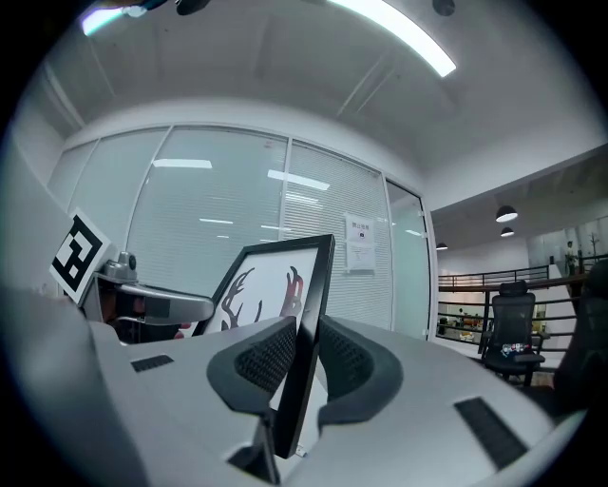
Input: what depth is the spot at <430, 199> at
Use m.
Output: 1.784
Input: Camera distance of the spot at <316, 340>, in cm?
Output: 10.0
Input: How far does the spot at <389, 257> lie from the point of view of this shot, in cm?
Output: 131.4
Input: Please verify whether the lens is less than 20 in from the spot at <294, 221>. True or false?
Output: false
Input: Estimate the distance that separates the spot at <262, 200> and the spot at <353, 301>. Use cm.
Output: 105.1
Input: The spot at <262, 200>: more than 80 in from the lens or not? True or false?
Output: false
